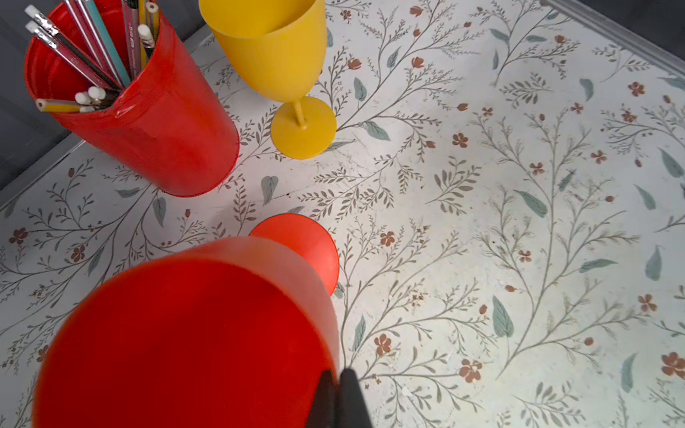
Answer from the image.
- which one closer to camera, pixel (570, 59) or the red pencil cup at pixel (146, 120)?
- the red pencil cup at pixel (146, 120)
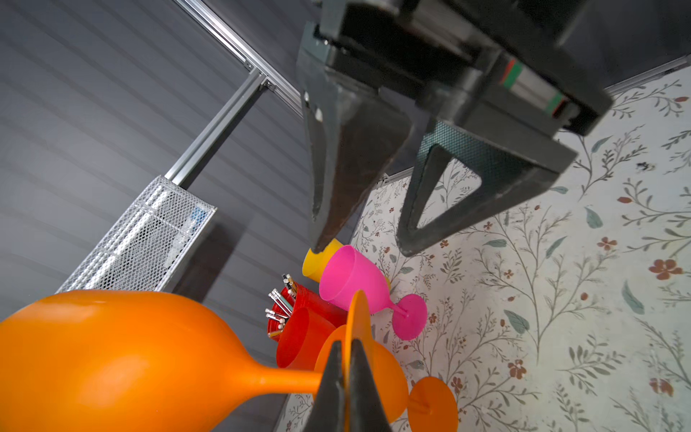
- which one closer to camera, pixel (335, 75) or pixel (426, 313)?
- pixel (335, 75)
